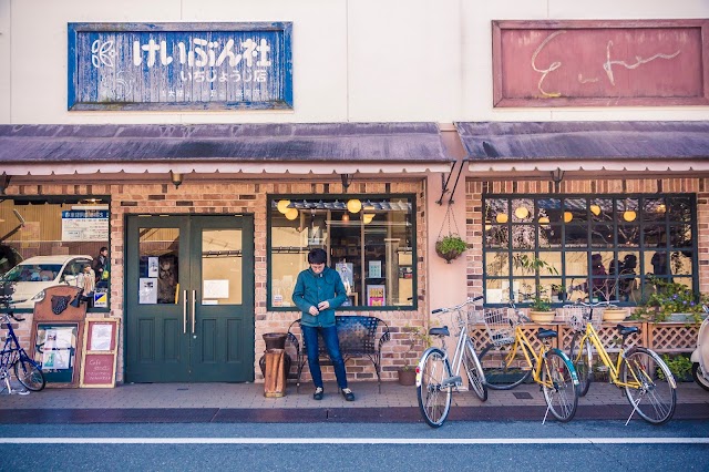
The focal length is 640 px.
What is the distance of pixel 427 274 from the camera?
28.2 feet

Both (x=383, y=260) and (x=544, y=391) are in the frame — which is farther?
(x=383, y=260)

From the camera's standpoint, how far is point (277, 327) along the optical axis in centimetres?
907

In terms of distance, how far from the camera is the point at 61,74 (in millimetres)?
8711

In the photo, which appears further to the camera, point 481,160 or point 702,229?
point 702,229

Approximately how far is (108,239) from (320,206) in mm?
3086

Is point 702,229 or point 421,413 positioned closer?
point 421,413

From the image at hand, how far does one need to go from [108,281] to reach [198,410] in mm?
2754

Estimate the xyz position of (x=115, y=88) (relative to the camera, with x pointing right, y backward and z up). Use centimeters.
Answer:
(-327, -873, 203)

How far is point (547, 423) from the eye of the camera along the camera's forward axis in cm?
686

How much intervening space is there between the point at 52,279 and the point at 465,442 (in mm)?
6355

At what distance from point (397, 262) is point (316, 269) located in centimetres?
162

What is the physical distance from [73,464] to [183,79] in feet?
17.1

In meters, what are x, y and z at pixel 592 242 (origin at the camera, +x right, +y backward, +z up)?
(3.46, -9.29, -0.09)

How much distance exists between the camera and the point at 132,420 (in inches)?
277

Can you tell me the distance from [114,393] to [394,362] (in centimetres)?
379

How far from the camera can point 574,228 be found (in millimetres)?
9281

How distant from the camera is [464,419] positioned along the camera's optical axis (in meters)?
7.04

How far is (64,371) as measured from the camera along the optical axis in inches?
343

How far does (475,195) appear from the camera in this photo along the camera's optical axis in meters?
9.09

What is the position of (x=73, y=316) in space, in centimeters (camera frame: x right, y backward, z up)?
(-389, -884, -111)
